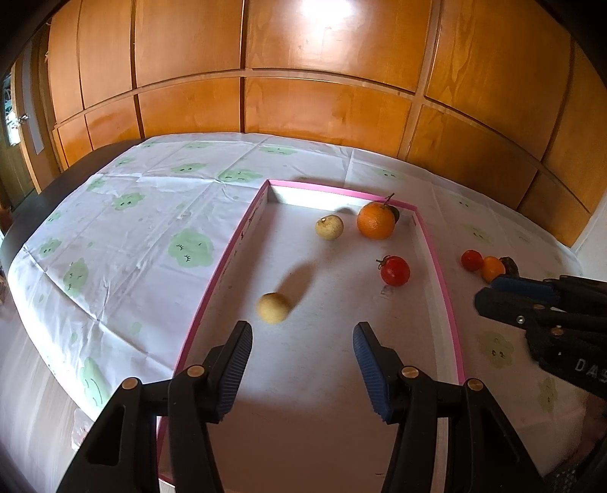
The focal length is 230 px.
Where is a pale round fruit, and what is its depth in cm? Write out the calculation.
Location: (329, 227)
Endpoints: (316, 233), (343, 221)
Span in pixels = √((343 - 316)² + (233 - 221)²) = 30 px
True span ≈ 2.9 cm
Distance from the camera = focal length · true span / span in pixels = 230 · 2.9 / 30 = 22.2 cm
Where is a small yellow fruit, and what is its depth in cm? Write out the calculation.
Location: (273, 308)
Endpoints: (259, 316), (287, 299)
Span in pixels = √((287 - 259)² + (316 - 299)²) = 33 px
True span ≈ 2.5 cm
Distance from the camera = focal length · true span / span in pixels = 230 · 2.5 / 33 = 17.4 cm
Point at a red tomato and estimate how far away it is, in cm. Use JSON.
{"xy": [395, 270], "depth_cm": 19.5}
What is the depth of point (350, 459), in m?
0.111
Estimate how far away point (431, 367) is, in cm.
15.7
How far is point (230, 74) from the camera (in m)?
0.387
